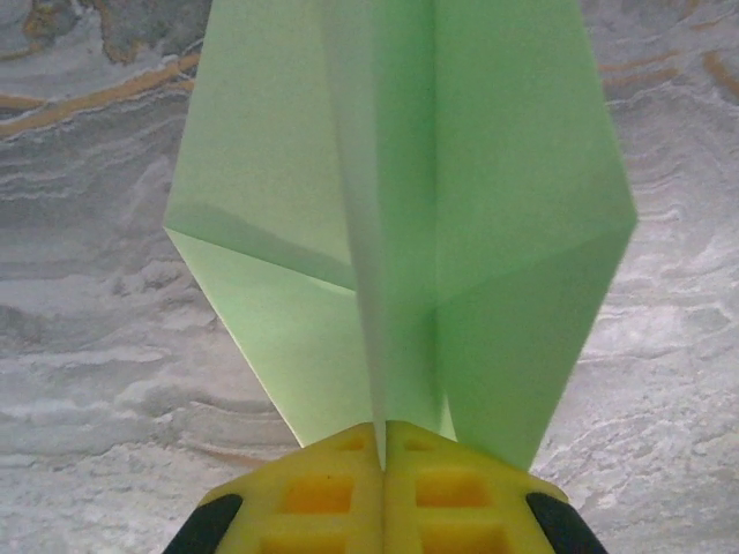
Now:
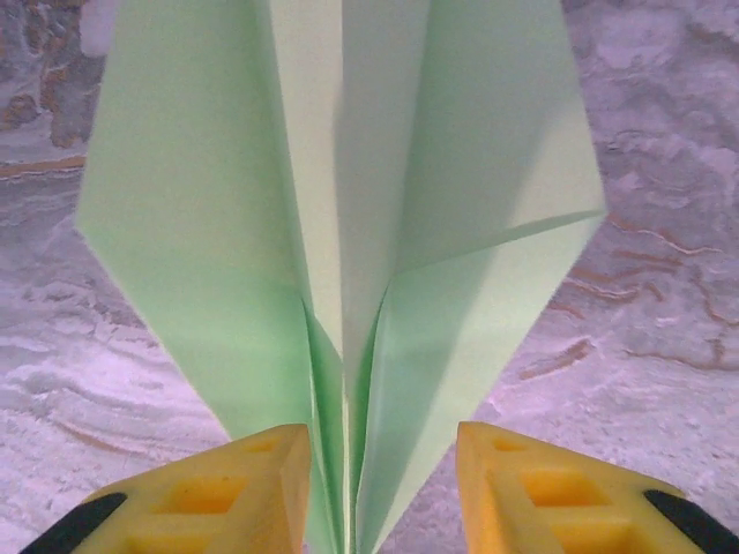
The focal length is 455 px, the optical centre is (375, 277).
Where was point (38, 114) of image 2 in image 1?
[78, 18]
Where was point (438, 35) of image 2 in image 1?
out of view
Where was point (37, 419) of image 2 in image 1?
[165, 448]
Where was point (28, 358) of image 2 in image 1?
[137, 372]
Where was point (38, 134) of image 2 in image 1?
[85, 49]
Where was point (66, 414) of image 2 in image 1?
[201, 434]
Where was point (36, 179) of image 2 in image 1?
[96, 119]
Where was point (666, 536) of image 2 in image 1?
on the gripper
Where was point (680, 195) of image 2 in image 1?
out of view
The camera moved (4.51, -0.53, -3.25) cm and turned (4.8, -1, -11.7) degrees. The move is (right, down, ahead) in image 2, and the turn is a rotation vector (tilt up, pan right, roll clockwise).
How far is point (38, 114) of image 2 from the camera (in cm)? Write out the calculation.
In image 1: (78, 18)
Lens distortion: small
Without the rotation = (78, 18) rotated by (-4.8, 1, 11.7) degrees = (154, 18)
Disparity in x = 154 - 38 = 116 px
Pixels from centre = 154 - 375 = -221 px
Depth = (focal length * move right - pixels from centre * move ahead) / disparity = (455 * 4.51 - (-221) * (-3.25)) / 116 = (2052.05 - 718.25) / 116 = 1333.8 / 116 = 11.5 cm
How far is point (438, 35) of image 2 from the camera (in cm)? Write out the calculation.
In image 1: out of view, so can't triangulate
Depth ≈ 10.0 cm
